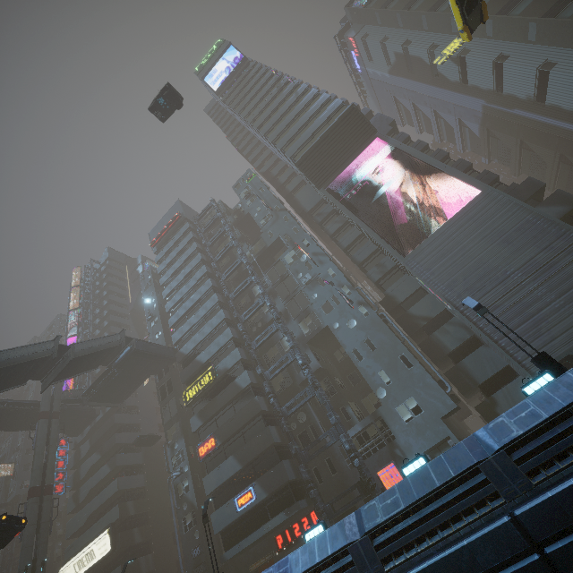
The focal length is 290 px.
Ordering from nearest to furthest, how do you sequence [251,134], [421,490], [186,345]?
[421,490], [186,345], [251,134]

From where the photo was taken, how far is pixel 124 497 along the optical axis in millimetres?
37375

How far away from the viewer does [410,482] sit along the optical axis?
11.3 meters

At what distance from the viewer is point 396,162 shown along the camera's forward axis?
41.6 meters

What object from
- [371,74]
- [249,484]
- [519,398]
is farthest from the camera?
[371,74]

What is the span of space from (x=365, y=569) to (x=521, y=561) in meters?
5.19

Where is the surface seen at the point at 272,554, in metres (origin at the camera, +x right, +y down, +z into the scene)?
(-1.17, 22.62, 24.17)

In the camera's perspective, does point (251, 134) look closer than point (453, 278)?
No

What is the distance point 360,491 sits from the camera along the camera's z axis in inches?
814

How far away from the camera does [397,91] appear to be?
60844 millimetres

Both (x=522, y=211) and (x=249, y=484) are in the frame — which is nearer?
(x=522, y=211)

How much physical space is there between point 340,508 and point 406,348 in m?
13.1

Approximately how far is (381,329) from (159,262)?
3920 centimetres

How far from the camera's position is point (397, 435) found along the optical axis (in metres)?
22.3

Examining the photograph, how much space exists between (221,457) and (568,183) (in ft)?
201

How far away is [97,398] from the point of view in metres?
37.1

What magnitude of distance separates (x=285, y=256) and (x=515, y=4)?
42.9 m

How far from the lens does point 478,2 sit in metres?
18.2

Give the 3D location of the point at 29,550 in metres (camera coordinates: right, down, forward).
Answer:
(-25.31, 25.93, 28.17)

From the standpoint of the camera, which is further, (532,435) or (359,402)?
(359,402)

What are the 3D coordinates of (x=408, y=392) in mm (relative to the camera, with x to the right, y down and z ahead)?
(9804, 8511, 22984)

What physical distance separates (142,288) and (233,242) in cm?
2277

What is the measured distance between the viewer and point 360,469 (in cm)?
2127
